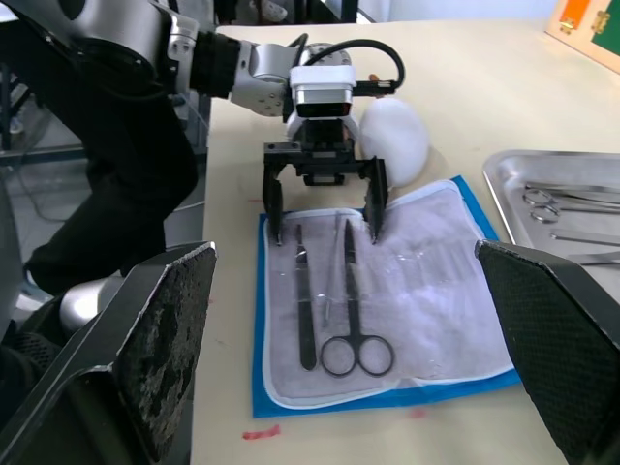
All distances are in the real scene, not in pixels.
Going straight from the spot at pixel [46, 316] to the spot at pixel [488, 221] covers 428 millimeters.
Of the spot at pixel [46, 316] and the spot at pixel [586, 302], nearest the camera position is the spot at pixel [586, 302].
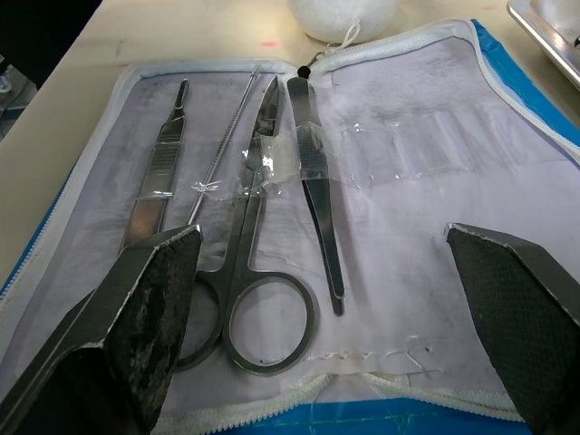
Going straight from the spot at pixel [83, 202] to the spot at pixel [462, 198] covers 117 millimeters.
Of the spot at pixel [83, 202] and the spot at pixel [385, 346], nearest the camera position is the spot at pixel [385, 346].
